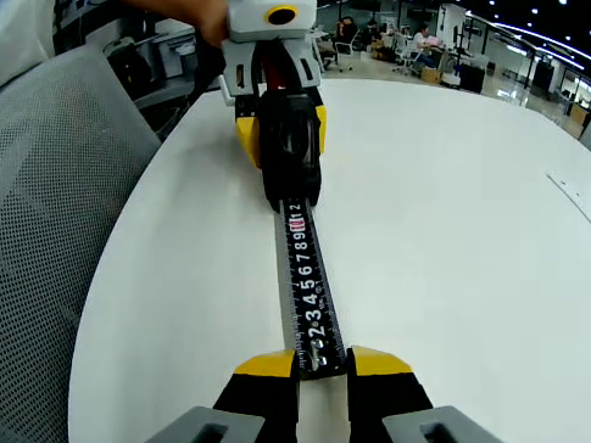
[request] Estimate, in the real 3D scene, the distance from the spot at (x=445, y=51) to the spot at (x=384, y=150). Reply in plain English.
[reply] Taking depth into account, the spot at (x=445, y=51) and the spot at (x=384, y=150) are 4802 mm apart.
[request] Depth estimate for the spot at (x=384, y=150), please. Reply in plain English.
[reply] The camera is separated from the spot at (x=384, y=150) by 287 mm.
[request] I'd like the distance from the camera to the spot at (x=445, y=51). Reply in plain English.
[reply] In camera coordinates, the spot at (x=445, y=51) has a depth of 3221 mm.
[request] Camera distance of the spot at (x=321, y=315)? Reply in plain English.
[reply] From the lens, the spot at (x=321, y=315) is about 127 mm away.
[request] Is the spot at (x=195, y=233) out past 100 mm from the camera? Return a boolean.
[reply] True
